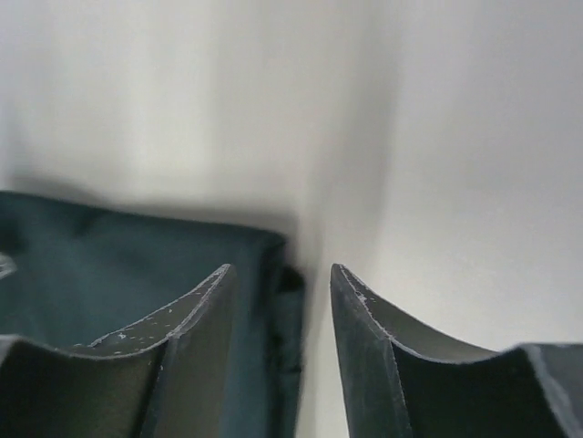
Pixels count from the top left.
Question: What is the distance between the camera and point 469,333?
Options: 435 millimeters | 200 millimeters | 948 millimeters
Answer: 200 millimeters

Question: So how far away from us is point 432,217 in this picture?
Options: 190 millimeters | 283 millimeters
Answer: 190 millimeters

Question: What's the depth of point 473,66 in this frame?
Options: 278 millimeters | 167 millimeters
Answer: 167 millimeters

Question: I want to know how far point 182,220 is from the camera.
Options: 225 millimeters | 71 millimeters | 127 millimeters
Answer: 225 millimeters

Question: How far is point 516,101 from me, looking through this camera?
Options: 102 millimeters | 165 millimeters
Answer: 165 millimeters

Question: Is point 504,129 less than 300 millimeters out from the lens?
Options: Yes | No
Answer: Yes

